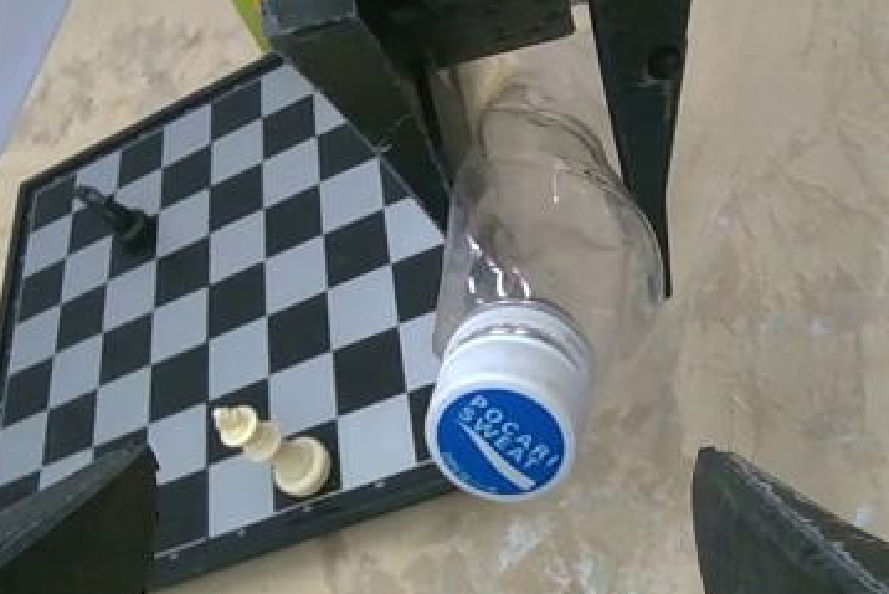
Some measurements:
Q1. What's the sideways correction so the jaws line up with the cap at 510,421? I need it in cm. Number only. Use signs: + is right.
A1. 1.5

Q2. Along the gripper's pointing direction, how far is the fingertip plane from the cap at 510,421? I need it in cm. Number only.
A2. 2.5

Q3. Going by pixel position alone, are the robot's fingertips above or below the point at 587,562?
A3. above

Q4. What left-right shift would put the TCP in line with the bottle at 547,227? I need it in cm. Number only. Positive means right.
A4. 2.5

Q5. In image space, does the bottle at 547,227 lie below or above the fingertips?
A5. above

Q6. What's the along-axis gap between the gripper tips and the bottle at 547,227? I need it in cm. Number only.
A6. 7.7

